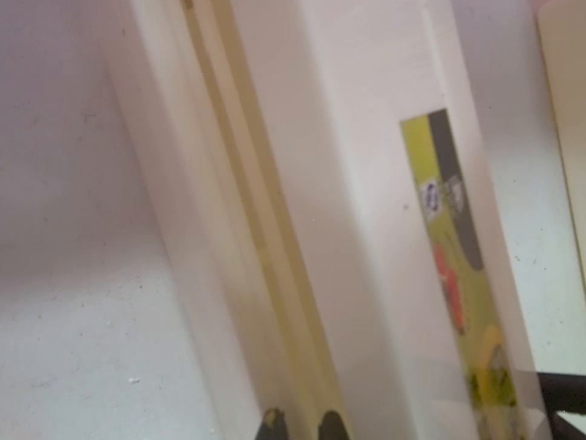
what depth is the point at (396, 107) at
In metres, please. approximately 0.082 m
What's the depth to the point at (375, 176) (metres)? approximately 0.077 m
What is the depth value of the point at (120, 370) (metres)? approximately 0.153 m
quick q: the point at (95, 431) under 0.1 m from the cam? nope
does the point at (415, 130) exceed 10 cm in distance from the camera nope
